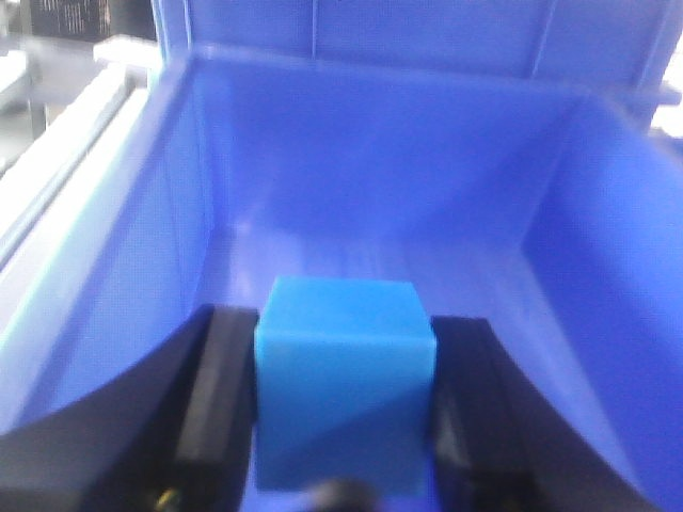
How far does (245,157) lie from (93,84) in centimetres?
43.6

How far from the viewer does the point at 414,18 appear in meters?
0.430

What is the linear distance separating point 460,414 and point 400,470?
0.097ft

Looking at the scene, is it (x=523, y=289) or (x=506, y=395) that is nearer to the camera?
(x=506, y=395)

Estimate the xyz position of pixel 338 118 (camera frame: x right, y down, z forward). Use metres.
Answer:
(0.008, -0.095, 0.443)

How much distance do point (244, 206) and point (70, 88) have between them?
20.54 inches

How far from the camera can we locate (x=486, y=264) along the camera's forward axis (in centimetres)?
50.5

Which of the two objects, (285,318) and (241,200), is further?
(241,200)

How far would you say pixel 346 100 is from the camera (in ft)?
1.427

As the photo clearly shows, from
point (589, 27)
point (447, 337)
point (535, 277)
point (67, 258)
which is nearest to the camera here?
point (447, 337)

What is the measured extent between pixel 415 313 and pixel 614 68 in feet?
1.482

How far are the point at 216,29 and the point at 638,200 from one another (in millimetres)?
339

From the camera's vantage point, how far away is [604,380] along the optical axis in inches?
15.17

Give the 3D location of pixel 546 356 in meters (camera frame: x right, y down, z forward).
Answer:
(0.173, 0.100, 0.425)

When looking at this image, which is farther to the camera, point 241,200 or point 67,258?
point 241,200

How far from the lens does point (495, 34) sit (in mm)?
440

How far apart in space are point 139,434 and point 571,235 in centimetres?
43.9

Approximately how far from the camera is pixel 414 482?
10.4cm

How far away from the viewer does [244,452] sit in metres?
0.092

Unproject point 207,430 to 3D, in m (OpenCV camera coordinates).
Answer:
(-0.018, 0.030, 0.079)

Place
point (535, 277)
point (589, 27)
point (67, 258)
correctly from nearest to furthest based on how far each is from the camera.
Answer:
1. point (67, 258)
2. point (589, 27)
3. point (535, 277)

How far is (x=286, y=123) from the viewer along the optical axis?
0.444 m

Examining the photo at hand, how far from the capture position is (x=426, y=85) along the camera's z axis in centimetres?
43.2
